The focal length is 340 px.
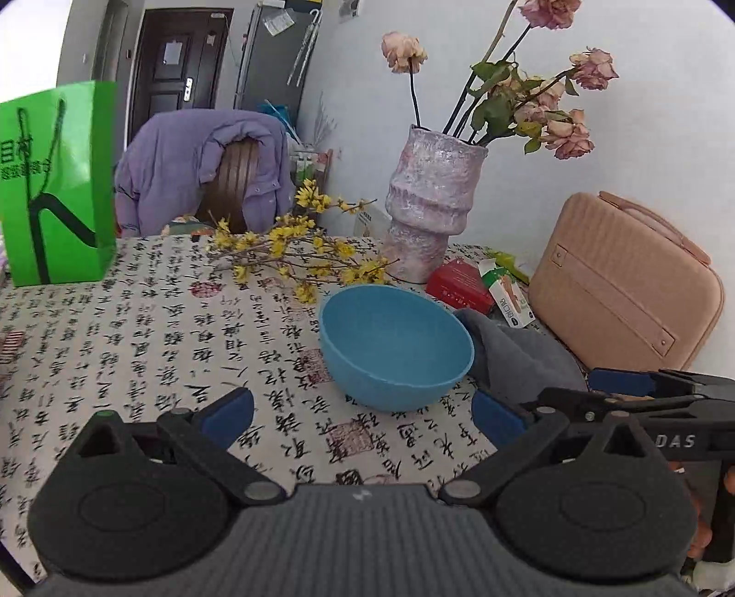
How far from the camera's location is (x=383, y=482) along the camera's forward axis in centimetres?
24.9

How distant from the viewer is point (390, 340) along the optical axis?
0.370m

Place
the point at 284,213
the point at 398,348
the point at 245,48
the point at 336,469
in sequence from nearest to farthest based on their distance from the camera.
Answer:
the point at 336,469 < the point at 398,348 < the point at 284,213 < the point at 245,48

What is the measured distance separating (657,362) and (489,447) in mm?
262

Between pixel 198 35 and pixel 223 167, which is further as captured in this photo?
pixel 198 35

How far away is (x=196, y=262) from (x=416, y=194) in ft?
1.083

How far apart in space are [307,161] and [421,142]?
57.28 inches

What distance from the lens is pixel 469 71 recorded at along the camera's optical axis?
2.708 feet

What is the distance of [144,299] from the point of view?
0.359 metres

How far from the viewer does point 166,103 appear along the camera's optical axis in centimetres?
320.4

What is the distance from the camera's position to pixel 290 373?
1.076 ft

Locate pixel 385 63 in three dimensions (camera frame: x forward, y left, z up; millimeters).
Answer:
(1263, -96, 1093)

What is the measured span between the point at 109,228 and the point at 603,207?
2.342ft

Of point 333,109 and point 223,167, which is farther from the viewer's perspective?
point 333,109

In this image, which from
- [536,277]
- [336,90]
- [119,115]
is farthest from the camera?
[119,115]

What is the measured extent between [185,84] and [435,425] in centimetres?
465.1

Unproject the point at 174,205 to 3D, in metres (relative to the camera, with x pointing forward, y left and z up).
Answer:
(0.874, 0.560, 0.298)

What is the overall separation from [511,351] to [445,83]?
3.223ft

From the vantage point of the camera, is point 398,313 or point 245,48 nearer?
point 398,313

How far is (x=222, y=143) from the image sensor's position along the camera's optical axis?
88.1cm

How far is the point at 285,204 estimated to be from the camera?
105.2cm

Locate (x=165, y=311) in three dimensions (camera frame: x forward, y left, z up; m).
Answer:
(0.352, 0.231, -0.006)

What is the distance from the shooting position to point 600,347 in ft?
1.336
